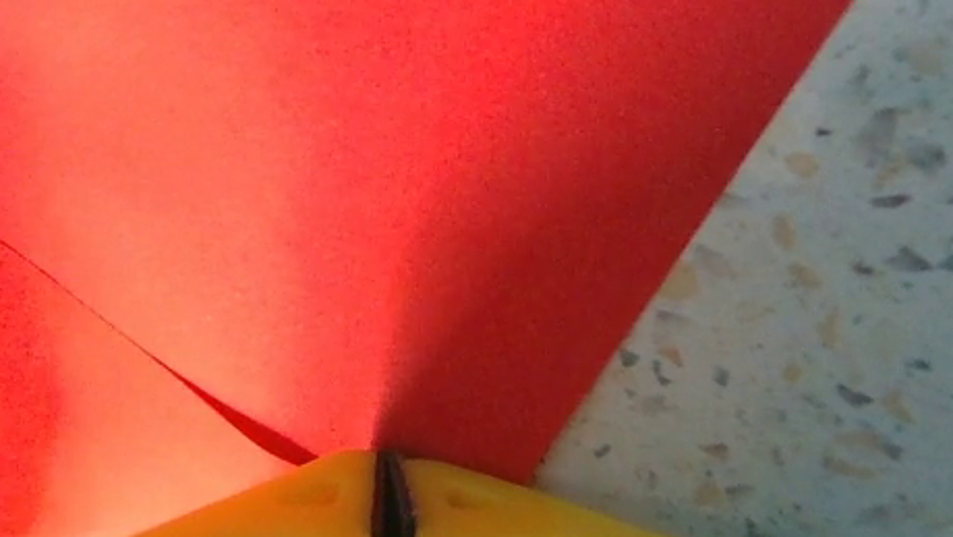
Input: If I'm the end effector, what's the offset to the red paper sheet at 351,27 from my fingertips? Answer in cm.
Output: 0.5 centimetres to the left, 5.1 centimetres up and 1.2 centimetres forward, relative to the hand.
